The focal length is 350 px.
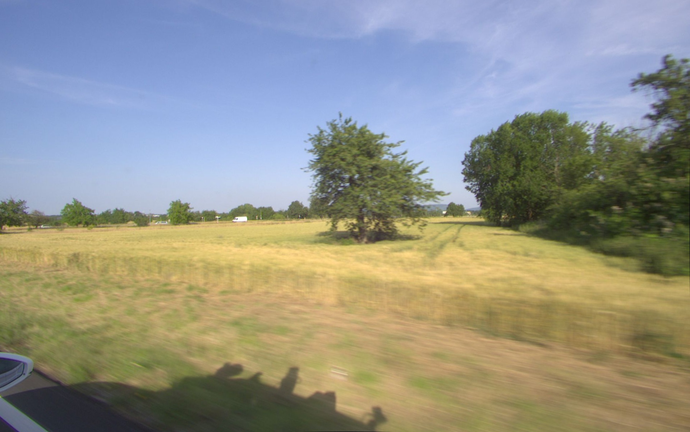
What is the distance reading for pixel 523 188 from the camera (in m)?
45.8

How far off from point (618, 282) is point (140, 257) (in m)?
13.0

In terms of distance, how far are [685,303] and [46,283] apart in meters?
13.1

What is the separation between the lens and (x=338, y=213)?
75.4ft

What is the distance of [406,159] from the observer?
23532mm

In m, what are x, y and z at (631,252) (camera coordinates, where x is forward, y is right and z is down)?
(11.58, 9.41, 0.96)

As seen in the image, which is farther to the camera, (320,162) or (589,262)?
(320,162)

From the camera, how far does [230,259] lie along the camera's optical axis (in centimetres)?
961

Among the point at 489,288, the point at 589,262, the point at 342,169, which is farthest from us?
the point at 342,169

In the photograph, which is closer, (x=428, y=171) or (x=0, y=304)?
(x=0, y=304)

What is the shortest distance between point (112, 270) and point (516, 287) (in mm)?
12281

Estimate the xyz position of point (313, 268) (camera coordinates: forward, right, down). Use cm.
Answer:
(797, -73, 99)

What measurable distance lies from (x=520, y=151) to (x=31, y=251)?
50.8 metres

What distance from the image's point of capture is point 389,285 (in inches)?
267

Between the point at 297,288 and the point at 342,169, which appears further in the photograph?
the point at 342,169

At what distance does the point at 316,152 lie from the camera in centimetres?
2374

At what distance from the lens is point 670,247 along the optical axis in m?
11.0

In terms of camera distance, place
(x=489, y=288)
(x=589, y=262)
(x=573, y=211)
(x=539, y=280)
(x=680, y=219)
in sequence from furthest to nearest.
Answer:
(x=573, y=211) → (x=680, y=219) → (x=589, y=262) → (x=539, y=280) → (x=489, y=288)

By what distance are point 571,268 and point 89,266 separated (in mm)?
15689

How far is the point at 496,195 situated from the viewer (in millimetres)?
49684

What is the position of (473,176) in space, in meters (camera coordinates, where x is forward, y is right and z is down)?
(52.15, 19.00, -6.50)

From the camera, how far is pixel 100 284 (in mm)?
8748

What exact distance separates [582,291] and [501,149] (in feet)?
154
